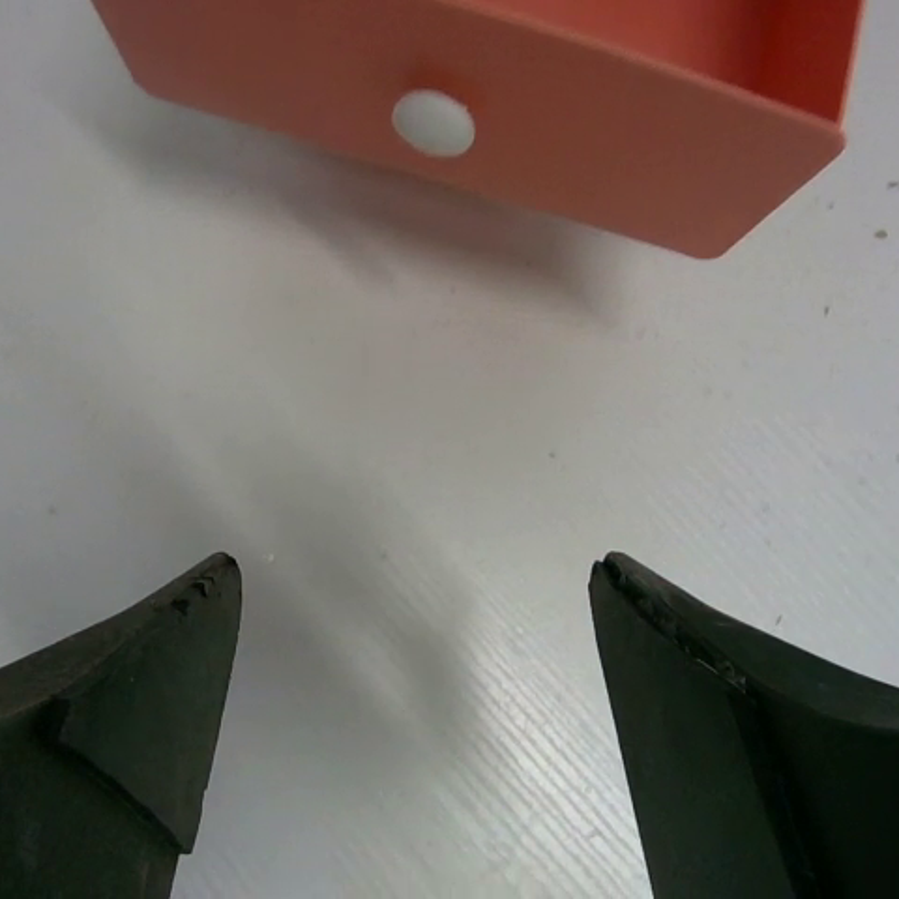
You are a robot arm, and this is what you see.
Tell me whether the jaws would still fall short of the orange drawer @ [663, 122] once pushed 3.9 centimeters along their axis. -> Yes.
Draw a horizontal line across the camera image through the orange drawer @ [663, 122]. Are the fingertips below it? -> Yes.
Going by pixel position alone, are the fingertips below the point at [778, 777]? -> No.
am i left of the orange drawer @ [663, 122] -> Yes.
